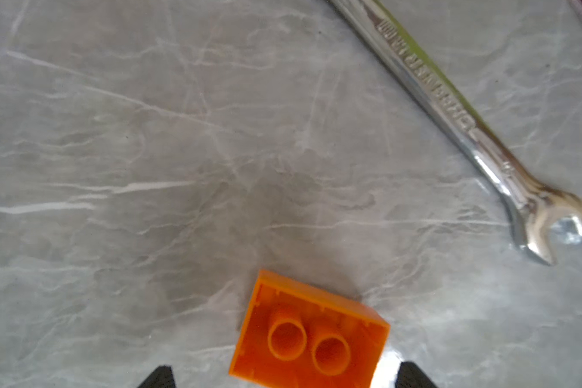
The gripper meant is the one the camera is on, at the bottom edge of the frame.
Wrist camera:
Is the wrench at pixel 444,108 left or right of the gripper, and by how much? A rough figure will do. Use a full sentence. To line the gripper up with the wrench at pixel 444,108, it needs to move 7 centimeters to the right.
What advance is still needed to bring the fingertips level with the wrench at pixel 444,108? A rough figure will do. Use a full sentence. Along the gripper's pointing direction, the wrench at pixel 444,108 lies ahead of the fingertips by 6 centimeters.
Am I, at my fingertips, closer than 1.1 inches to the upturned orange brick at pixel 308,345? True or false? True.
